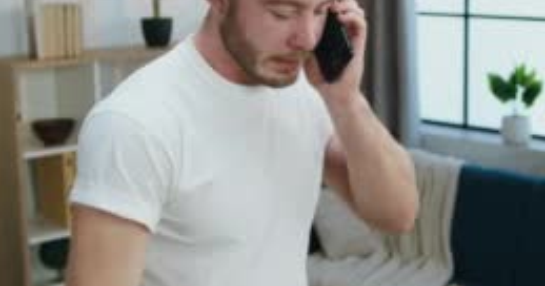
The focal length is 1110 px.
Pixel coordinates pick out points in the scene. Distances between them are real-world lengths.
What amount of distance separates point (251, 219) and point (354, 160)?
0.70 feet

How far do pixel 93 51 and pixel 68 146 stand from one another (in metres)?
0.39

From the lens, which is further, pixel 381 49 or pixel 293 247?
pixel 381 49

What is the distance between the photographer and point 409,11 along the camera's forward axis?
15.3 feet

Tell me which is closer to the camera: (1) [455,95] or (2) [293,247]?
(2) [293,247]

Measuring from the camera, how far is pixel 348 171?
1.63 m

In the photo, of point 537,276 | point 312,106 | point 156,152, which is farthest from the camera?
point 537,276

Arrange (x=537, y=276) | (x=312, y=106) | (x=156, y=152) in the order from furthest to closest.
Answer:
1. (x=537, y=276)
2. (x=312, y=106)
3. (x=156, y=152)

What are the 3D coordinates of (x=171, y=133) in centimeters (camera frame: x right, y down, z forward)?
(-13, -1, 139)

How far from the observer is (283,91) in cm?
157

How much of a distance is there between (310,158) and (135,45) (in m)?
3.02

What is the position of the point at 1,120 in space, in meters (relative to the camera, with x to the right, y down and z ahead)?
(-0.96, -0.08, 3.92)

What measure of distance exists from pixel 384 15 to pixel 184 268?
347 centimetres

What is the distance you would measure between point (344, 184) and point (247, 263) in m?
0.28

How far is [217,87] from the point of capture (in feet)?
4.80

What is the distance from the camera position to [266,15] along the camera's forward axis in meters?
1.40

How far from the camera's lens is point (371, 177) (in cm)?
160

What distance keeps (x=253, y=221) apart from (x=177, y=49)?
25 cm

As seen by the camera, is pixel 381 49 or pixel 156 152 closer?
pixel 156 152

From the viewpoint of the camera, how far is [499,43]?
4657 mm

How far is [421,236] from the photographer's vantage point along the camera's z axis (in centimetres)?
432

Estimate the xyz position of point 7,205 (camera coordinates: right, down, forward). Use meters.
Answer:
(-0.95, 0.22, 3.96)

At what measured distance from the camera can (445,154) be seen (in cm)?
477
